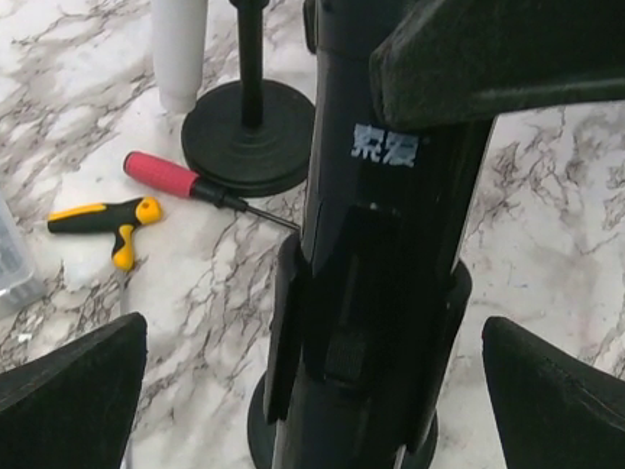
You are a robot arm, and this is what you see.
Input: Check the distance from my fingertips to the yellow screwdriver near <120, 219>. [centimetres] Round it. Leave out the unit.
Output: 29
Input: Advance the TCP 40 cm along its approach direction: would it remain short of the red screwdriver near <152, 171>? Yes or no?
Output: no
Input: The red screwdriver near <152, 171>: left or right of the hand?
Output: left
